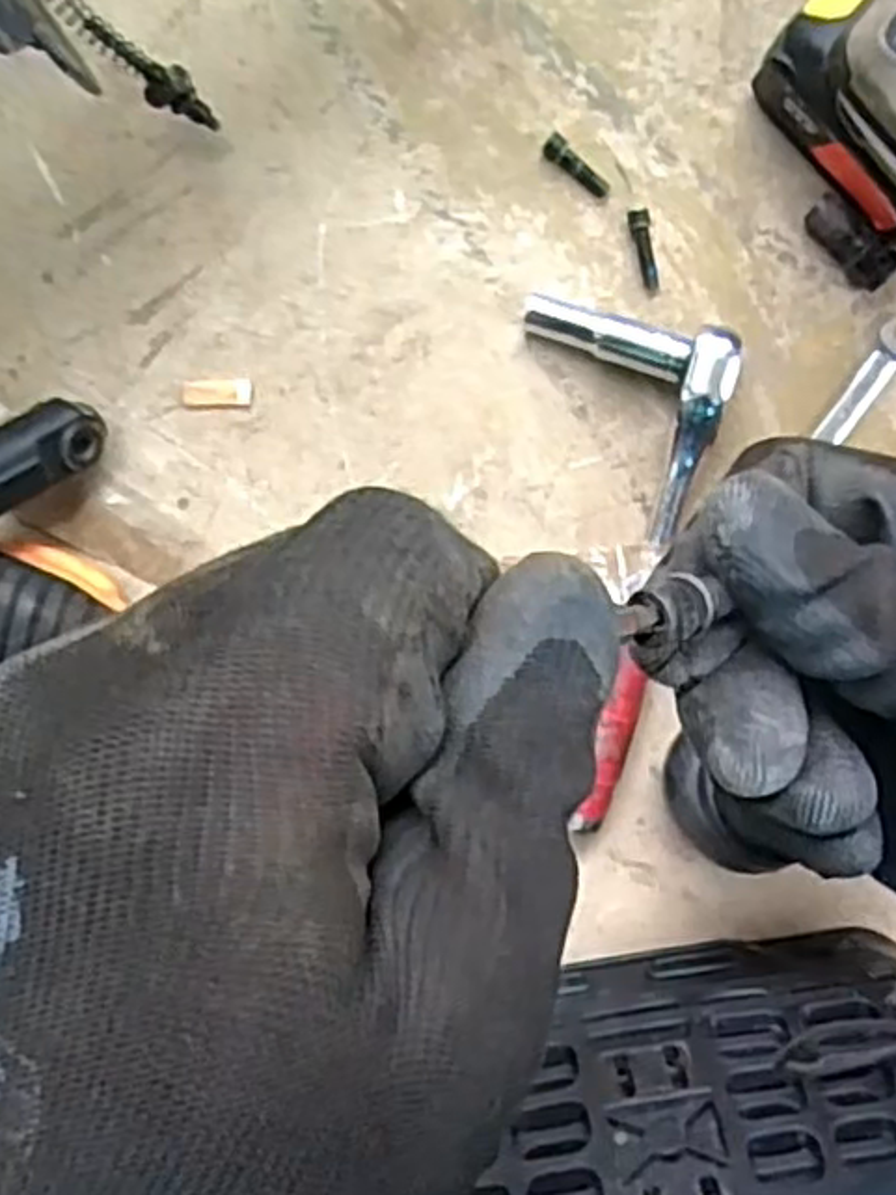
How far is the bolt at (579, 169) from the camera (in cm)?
53.5
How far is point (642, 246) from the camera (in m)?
0.538
